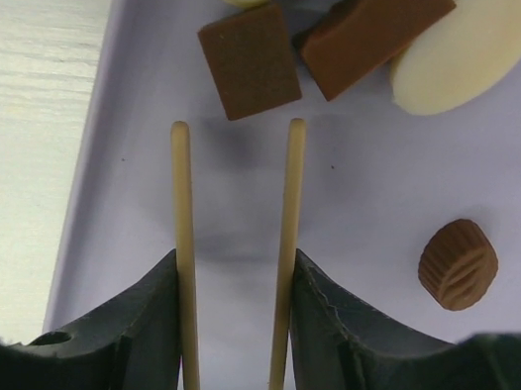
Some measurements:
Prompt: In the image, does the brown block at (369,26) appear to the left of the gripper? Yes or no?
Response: No

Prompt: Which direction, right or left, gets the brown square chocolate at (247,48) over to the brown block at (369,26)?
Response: right

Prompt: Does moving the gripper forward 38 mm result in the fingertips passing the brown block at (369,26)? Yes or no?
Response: Yes

